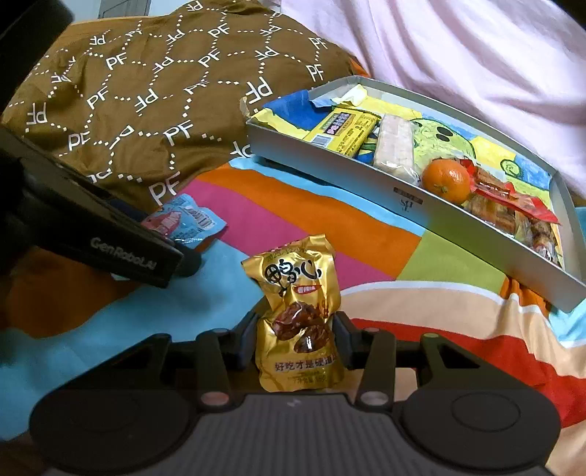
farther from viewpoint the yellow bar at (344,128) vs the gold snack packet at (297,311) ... the yellow bar
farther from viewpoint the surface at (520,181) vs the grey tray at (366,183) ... the surface at (520,181)
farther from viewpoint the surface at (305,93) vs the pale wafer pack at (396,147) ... the surface at (305,93)
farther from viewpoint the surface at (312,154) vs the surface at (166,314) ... the surface at (312,154)
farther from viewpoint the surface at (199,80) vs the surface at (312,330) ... the surface at (199,80)
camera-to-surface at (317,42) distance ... 31 cm
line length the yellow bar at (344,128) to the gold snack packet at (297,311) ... 19 cm
